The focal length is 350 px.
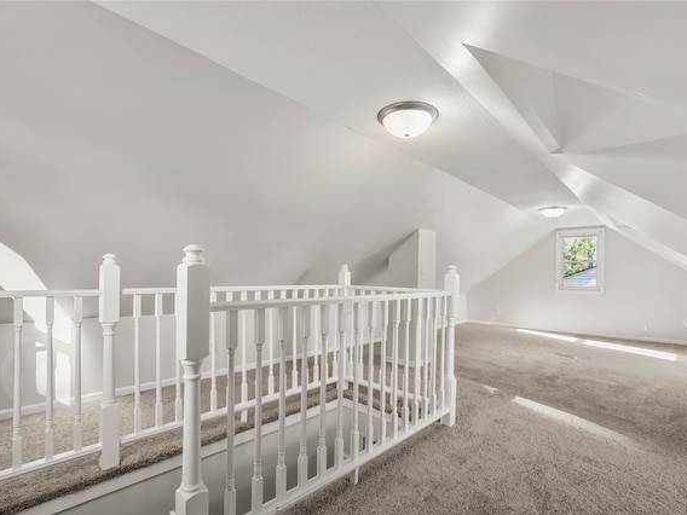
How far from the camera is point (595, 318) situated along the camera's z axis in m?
6.06

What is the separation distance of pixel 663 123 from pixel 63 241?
11.3ft

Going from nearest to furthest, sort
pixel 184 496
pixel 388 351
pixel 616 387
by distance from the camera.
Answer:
pixel 184 496, pixel 616 387, pixel 388 351

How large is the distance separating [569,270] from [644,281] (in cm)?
107

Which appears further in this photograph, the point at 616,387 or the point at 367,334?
the point at 367,334

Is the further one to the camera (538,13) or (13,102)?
(13,102)

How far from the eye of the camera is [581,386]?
331 cm

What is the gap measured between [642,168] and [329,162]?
1.96 m

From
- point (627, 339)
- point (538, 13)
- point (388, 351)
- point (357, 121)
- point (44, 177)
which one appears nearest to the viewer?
point (538, 13)

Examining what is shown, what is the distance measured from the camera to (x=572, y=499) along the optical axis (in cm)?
166

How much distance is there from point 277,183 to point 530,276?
5.88m

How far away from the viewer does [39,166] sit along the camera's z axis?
1803 mm

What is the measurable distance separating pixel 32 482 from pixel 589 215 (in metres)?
6.50

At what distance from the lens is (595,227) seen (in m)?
6.15

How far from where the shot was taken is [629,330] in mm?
5786

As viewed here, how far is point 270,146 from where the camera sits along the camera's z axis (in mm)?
2315

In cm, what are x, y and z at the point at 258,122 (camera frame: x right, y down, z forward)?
(-52, -82, 212)

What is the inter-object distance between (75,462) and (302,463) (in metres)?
1.30

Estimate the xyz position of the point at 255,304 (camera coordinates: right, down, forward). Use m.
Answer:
(-0.33, 0.17, 1.31)

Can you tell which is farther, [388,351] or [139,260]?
[388,351]

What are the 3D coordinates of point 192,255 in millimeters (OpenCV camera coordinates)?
(-500, -6, 1165)

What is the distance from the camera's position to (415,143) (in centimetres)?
273

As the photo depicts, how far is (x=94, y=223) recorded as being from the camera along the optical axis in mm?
2207
